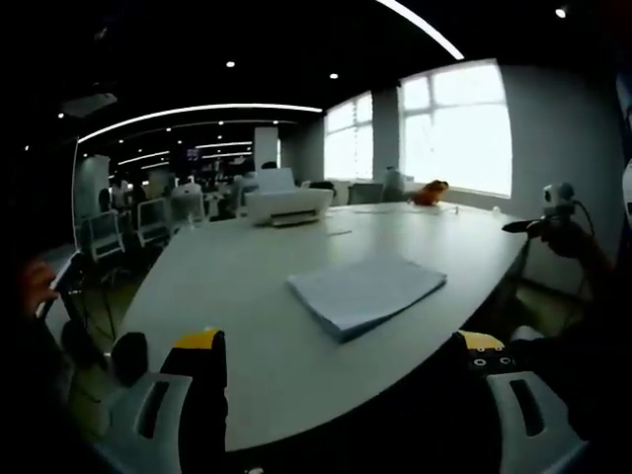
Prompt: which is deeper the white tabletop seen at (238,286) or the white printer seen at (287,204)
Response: The white printer

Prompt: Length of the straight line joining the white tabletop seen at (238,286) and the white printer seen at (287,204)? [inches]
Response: 25.0 inches

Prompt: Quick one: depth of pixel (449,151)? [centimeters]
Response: 221.6 centimeters

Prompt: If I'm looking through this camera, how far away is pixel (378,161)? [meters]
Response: 3.278 meters

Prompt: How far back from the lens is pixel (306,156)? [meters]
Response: 5.455 meters

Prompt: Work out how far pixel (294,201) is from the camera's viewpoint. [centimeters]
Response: 98.2 centimeters

